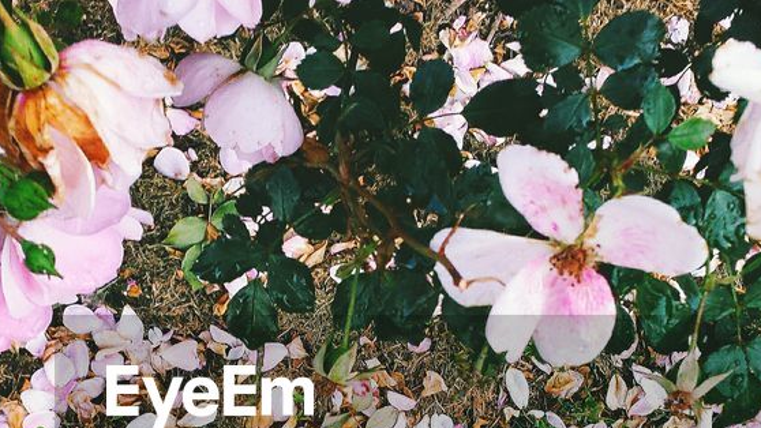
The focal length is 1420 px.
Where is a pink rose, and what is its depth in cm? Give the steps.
Pixel: (558, 259)
Endpoints: (446, 286), (690, 228)
Span in pixels = √((690 − 446)² + (286 − 228)²) = 251 px
Real span ≈ 9.1 cm
Depth = focal length × real span / span in pixels = 1420 × 9.1 / 251 = 51.5 cm
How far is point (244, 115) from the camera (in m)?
0.659
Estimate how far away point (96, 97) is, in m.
0.449
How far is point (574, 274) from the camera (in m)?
0.515
